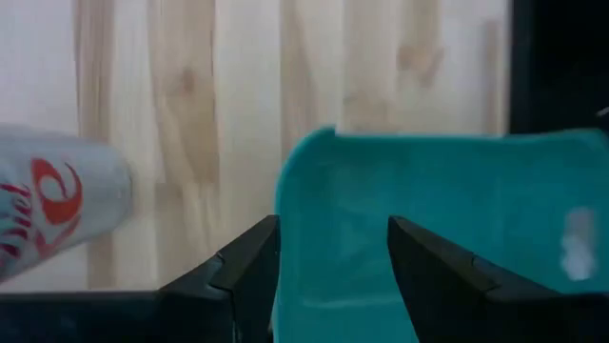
Query: What's the spacing between the jaw tips and the silver soda can (centimeters)? Tell me briefly.
Result: That's about 12.6 cm.
